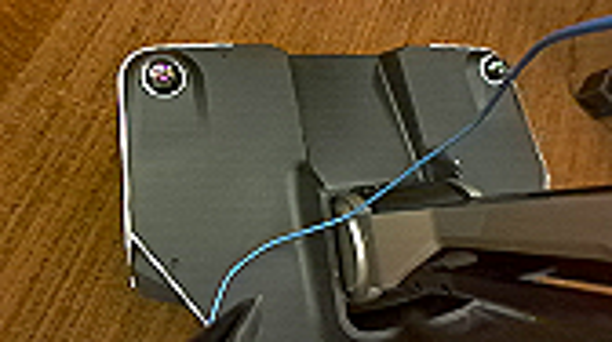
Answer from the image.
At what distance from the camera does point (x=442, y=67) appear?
The depth is 56.3 centimetres.
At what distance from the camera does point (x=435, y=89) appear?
The depth is 54.7 centimetres.
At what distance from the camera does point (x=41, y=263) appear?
The depth is 59.9 centimetres.
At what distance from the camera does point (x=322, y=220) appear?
The depth is 38.3 centimetres.
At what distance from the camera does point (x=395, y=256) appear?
The depth is 32.7 centimetres.
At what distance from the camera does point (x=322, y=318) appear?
The depth is 37.3 centimetres.
